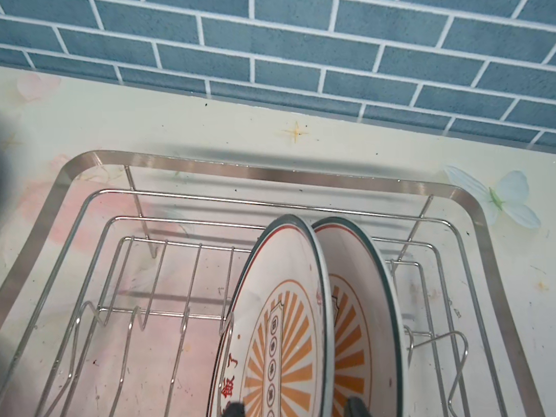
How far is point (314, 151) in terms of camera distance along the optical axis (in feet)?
1.406

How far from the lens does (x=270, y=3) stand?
391 millimetres

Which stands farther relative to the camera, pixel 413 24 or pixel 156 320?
pixel 413 24

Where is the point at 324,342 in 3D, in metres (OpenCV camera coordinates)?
(0.018, 0.049, 0.132)

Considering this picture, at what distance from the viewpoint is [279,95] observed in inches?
19.22

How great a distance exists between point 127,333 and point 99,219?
121 mm

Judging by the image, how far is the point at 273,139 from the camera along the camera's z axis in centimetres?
43.4

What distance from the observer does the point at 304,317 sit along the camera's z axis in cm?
17.4

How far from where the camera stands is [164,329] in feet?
0.997

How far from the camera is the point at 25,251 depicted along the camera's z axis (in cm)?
21.6

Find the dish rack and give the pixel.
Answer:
[270,172]

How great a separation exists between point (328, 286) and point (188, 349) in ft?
0.657

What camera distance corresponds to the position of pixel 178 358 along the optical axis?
29.0 centimetres

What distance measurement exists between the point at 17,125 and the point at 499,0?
21.71 inches

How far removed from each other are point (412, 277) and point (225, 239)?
7.63 inches

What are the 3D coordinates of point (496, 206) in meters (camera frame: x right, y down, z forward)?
(0.260, -0.002, 0.399)

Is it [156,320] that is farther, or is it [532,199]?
[532,199]

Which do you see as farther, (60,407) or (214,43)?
(214,43)
